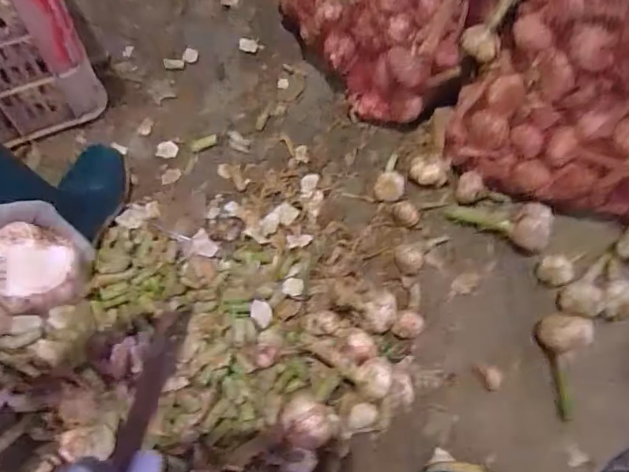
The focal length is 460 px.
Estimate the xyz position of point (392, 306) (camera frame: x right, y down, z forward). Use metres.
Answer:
(0.101, 0.091, 0.595)

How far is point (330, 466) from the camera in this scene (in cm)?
54.2

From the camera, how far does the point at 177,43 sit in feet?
2.938

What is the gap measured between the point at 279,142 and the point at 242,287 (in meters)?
0.258

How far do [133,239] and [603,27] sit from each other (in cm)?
64.9

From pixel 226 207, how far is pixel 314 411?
323 millimetres

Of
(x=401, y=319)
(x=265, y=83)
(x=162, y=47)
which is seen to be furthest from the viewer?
(x=162, y=47)

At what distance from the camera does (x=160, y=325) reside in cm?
57.5

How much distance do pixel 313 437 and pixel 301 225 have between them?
29.1 centimetres

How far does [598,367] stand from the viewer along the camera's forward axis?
0.632 metres

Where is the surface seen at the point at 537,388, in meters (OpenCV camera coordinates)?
(0.287, 0.196, 0.581)

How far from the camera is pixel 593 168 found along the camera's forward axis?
0.619 m

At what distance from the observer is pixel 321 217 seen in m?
0.690

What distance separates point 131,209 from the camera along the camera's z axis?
26.82 inches

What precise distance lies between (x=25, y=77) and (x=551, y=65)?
2.259 ft

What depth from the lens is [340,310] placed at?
60.7 centimetres

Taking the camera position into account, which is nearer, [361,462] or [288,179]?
[361,462]

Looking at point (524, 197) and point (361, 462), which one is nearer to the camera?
point (361, 462)

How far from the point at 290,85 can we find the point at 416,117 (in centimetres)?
22.8

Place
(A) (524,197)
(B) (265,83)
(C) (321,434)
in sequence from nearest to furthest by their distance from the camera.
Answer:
1. (C) (321,434)
2. (A) (524,197)
3. (B) (265,83)

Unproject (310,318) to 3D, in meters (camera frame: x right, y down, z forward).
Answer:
(-0.005, 0.104, 0.587)

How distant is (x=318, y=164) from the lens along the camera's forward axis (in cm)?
73.7

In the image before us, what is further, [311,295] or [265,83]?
[265,83]
